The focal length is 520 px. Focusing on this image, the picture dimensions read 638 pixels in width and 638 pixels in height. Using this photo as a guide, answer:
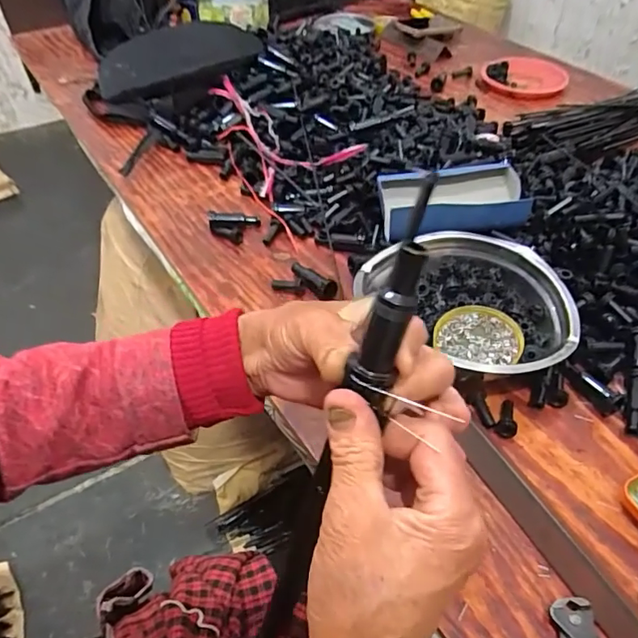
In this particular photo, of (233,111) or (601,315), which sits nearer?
(601,315)

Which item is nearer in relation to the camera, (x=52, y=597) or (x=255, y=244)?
(x=255, y=244)

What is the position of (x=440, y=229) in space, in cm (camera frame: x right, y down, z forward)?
(13.9, -9.9, 59.7)

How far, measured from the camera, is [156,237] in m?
0.720

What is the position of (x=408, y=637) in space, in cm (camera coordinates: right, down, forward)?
(3.5, 12.4, 18.4)

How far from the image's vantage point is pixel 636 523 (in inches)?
15.32

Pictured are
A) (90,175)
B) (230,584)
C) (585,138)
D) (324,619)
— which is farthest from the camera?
(90,175)

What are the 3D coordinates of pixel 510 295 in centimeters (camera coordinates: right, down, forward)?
(20.4, -2.3, 54.4)

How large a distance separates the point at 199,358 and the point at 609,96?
3.433 ft

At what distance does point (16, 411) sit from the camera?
31.9 cm

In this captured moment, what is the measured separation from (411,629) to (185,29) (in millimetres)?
1024

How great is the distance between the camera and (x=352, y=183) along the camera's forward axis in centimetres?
70.6

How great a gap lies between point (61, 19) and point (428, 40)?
837 mm

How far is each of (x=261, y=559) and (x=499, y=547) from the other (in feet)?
0.982

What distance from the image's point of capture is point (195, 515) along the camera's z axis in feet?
4.023

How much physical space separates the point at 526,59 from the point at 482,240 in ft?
2.582

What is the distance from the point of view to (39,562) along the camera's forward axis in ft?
3.911

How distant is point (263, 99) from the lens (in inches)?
34.47

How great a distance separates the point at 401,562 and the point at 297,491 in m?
1.057

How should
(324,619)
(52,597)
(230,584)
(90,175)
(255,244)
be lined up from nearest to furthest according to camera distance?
(324,619), (230,584), (255,244), (52,597), (90,175)

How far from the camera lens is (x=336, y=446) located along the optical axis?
22.6 cm

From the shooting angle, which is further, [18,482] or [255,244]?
[255,244]

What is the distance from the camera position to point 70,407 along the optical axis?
12.79 inches
